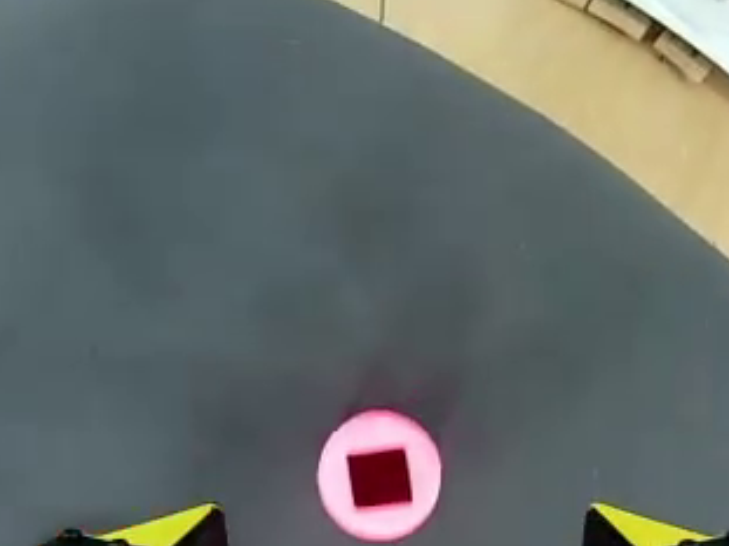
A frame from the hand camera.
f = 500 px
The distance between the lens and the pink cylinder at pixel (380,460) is 13.3 cm.
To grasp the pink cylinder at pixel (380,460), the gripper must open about 3.4 cm.
